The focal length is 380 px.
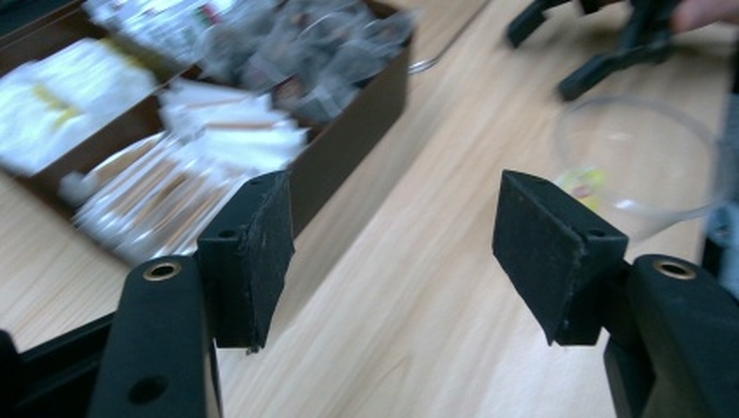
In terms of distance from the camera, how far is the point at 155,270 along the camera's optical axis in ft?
0.247

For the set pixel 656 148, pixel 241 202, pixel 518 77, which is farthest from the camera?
pixel 518 77

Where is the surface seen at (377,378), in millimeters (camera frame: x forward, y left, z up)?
(200, -4, -90)

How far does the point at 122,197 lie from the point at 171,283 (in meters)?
0.165

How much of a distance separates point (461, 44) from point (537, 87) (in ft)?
0.284

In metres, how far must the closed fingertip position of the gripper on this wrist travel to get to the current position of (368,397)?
0.128

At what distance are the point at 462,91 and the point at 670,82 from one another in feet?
0.602

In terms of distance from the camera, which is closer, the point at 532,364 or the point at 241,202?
the point at 241,202

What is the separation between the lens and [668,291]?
0.064 meters

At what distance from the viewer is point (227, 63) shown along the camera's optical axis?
25.3 cm

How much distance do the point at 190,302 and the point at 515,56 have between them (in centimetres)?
36.6

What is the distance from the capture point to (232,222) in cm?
8.1

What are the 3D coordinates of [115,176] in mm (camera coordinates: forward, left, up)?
(214, 145, 19)

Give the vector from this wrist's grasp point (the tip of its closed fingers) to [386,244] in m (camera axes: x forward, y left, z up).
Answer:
(0.133, -0.001, -0.021)

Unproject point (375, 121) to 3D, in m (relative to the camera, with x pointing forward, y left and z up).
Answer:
(0.268, -0.004, 0.063)

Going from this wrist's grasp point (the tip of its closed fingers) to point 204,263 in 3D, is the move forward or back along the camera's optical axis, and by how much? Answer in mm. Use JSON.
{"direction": "back", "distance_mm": 36}

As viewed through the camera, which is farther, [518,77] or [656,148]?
[518,77]

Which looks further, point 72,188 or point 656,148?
point 656,148

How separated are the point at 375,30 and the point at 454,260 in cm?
17.2

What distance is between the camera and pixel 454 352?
0.680 feet

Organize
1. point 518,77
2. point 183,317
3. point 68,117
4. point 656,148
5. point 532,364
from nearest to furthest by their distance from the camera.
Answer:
point 183,317
point 532,364
point 68,117
point 656,148
point 518,77

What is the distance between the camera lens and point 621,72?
336mm

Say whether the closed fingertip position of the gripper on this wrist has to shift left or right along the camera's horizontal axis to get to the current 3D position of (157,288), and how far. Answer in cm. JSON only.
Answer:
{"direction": "left", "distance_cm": 4.9}

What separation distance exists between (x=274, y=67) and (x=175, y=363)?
0.223 m

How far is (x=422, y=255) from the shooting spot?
0.240m

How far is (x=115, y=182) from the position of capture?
211 mm

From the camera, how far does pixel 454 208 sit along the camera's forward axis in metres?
0.259
